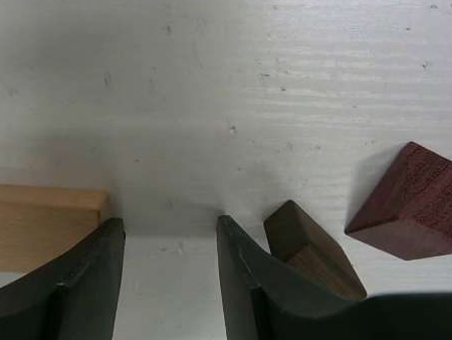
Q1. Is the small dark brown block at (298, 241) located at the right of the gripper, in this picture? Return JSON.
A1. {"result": true}

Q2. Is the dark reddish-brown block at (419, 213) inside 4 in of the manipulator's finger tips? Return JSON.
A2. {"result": true}

